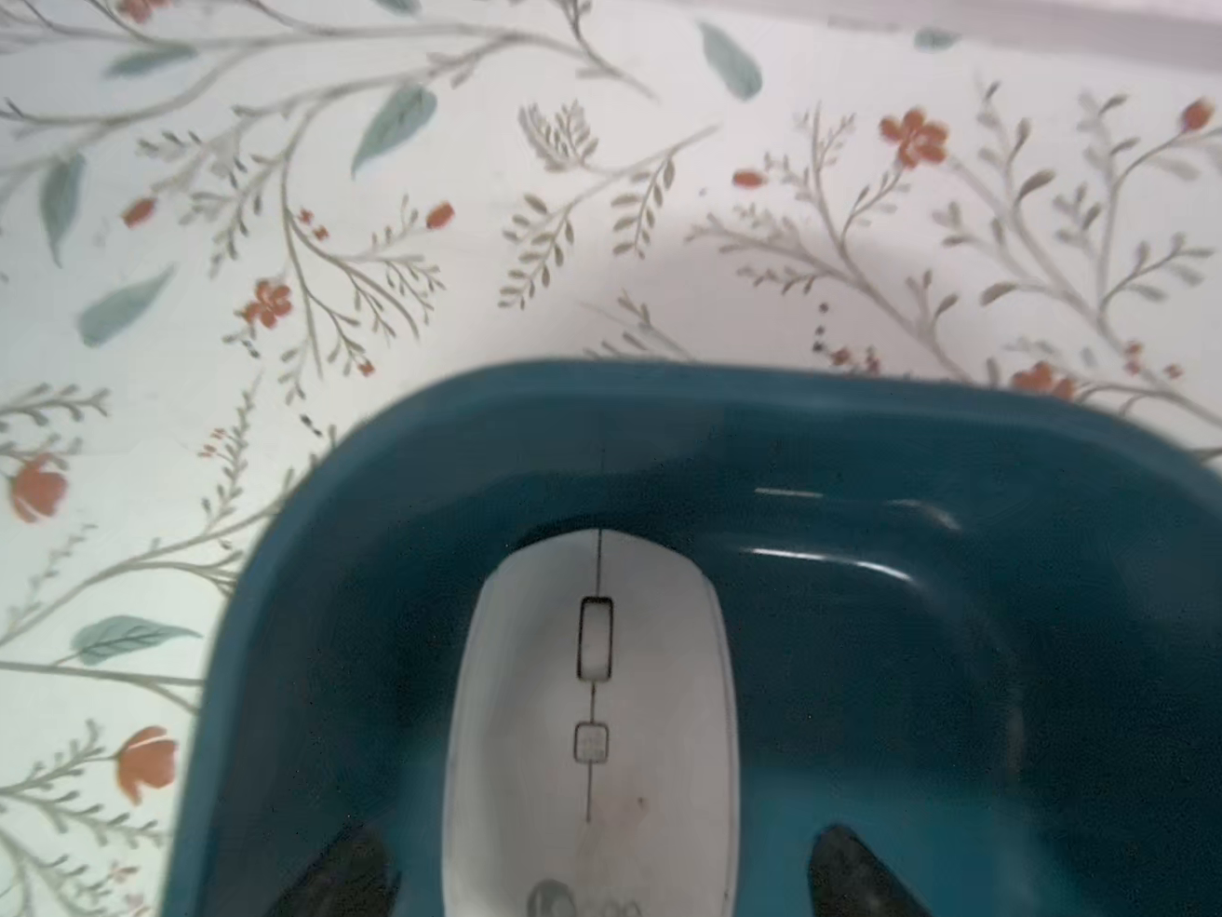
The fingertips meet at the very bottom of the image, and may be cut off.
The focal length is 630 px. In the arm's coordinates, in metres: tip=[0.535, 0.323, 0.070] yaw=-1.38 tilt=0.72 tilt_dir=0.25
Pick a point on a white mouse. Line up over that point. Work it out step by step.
White mouse: at (596, 763)
Where the gripper would land: (608, 830)
Gap right in the image ≈ -0.002 m
Gap up in the image ≈ 0.012 m
Image right, in the arm's axes = (cos(yaw), sin(yaw)) = (cos(-1.38), sin(-1.38)) = (0.190, -0.982)
Image up, in the arm's axes = (-sin(yaw), cos(yaw)) = (0.982, 0.190)
Move = gap right · image right + gap up · image up = -0.002 · (0.190, -0.982) + 0.012 · (0.982, 0.190) = (0.011, 0.004) m
New position = tip + move = (0.535, 0.323) + (0.011, 0.004) = (0.546, 0.327) m
Length of the move = √(0.011² + 0.004²) = 0.012 m
Lined up to begin with (within 0.02 m)? 0.012 < 0.02, so yes
